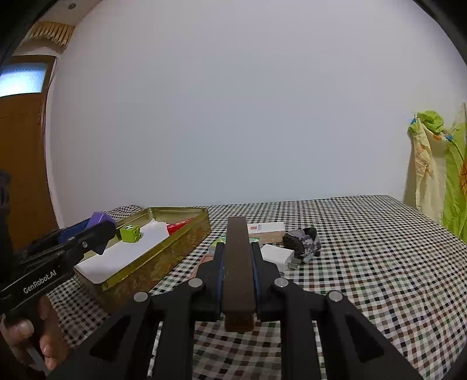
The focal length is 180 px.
Which of the two, the long brown bar or the tray, is further from the camera? -> the tray
From this photo, how wide is the long brown bar? -> about 1.7 cm
Of the flat white card and the white box, which is a longer way from the camera? -> the flat white card
